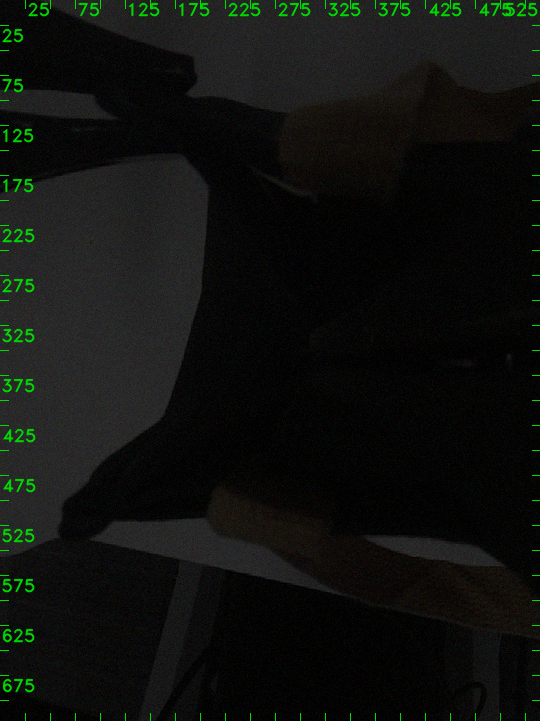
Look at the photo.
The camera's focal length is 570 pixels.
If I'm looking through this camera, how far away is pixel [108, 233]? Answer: Pixel [108, 233] sits 33.4 centimeters from the camera.
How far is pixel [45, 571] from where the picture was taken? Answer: The z-distance from the camera to pixel [45, 571] is 123.2 centimeters.
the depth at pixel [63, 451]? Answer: The estimated depth of pixel [63, 451] from the camera is 36.0 centimeters.
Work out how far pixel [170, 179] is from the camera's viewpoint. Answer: The estimated depth of pixel [170, 179] from the camera is 32.3 centimeters.
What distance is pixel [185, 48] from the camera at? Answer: Pixel [185, 48] has a depth from the camera of 31.0 centimeters.
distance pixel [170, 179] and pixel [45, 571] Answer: A string stretched from pixel [170, 179] to pixel [45, 571] would measure 114.9 centimeters.
